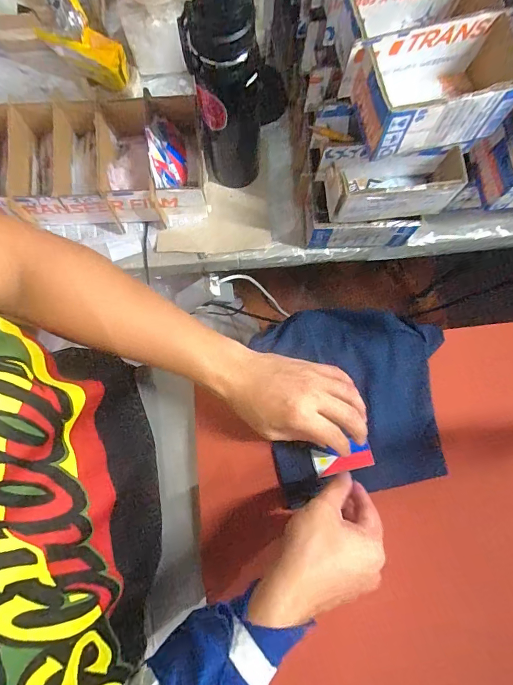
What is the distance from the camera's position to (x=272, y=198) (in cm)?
61.1

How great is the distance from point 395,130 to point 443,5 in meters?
0.196

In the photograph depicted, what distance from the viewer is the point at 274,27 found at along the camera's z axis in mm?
594

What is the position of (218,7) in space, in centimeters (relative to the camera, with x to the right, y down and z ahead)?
(-3.7, -32.6, 36.5)

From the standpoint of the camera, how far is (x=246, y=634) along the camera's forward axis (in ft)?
0.901

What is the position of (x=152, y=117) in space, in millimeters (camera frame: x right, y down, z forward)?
(-163, -353, 589)

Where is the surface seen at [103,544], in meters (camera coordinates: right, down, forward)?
(-0.109, 0.143, 0.267)

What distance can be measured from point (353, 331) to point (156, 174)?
361 mm

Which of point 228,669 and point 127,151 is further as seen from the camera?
point 127,151

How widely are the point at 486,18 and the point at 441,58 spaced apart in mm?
49

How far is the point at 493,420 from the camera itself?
425 mm

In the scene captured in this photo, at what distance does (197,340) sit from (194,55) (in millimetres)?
311

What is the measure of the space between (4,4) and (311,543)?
0.956 meters

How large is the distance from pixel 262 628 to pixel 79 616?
131mm

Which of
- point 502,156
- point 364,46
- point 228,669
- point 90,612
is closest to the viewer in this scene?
point 90,612

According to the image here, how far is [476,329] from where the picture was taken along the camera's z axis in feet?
1.437

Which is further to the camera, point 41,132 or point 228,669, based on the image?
point 41,132

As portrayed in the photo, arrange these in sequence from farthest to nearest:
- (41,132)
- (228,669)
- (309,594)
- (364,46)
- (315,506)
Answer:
(41,132) → (364,46) → (315,506) → (309,594) → (228,669)

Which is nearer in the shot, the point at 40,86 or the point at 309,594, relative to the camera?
the point at 309,594

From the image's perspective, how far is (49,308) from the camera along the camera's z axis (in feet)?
1.031

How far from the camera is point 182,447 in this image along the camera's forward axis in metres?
0.434

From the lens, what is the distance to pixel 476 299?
816 mm

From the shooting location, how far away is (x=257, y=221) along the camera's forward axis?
60.3 cm
